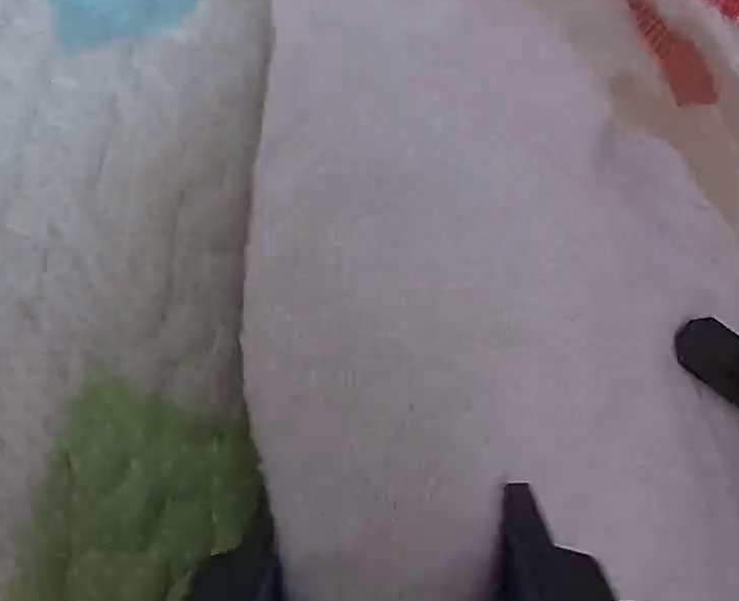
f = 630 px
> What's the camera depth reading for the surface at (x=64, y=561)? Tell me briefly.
Measured from the camera, the surface at (x=64, y=561) is 11.3 cm away.
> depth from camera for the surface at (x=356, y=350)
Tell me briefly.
From the lens, the surface at (x=356, y=350) is about 13.4 cm away.
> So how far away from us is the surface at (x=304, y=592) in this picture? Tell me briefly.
Measured from the camera, the surface at (x=304, y=592) is 10.8 cm away.
